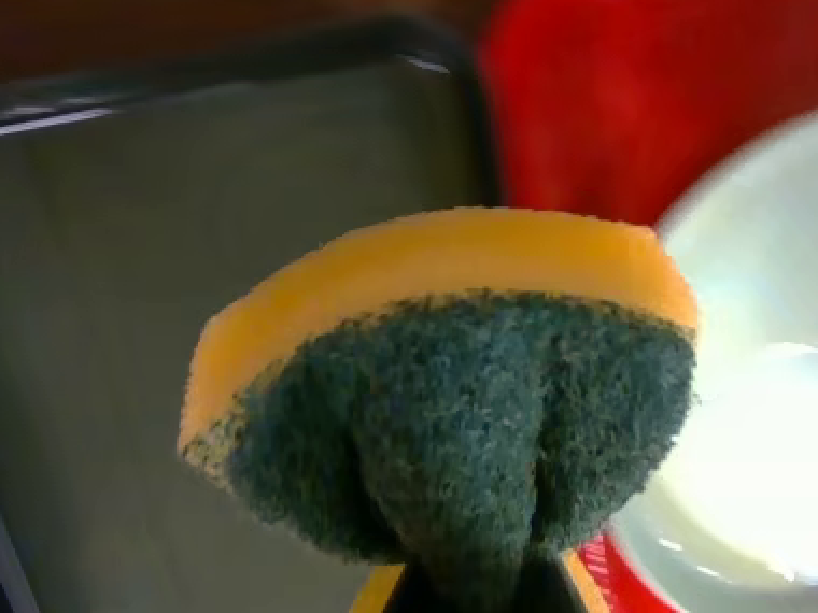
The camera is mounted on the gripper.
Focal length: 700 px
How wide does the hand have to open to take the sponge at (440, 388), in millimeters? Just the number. 43
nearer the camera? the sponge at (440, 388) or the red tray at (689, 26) sponge
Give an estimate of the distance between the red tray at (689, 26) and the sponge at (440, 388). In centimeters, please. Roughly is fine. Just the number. 17
